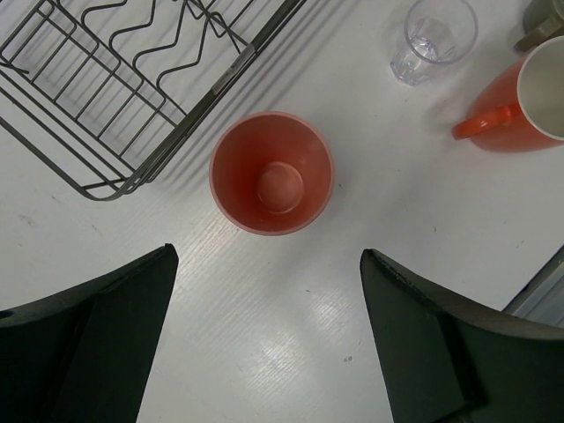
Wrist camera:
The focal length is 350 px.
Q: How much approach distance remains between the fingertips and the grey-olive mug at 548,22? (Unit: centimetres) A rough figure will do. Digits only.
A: 26
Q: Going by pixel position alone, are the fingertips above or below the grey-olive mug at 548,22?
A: below
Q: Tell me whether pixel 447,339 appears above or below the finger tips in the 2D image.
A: below
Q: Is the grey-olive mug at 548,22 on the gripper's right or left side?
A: right
